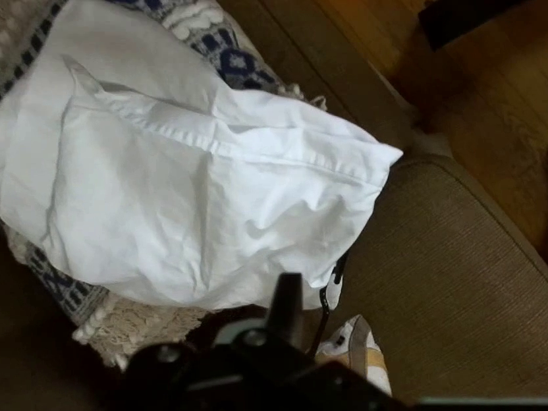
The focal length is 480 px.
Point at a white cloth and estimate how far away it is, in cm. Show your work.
Location: (188, 186)
Opposite edges: (8, 95), (334, 263)
Size in the image = √((334 − 8)² + (263 − 95)²) = 367 px
True size ≈ 32.7 cm
Depth = focal length × true size / size in the image = 480 × 32.7 / 367 = 42.8 cm
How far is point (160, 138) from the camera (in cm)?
41.0
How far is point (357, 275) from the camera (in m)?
0.576
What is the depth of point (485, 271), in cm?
53.2
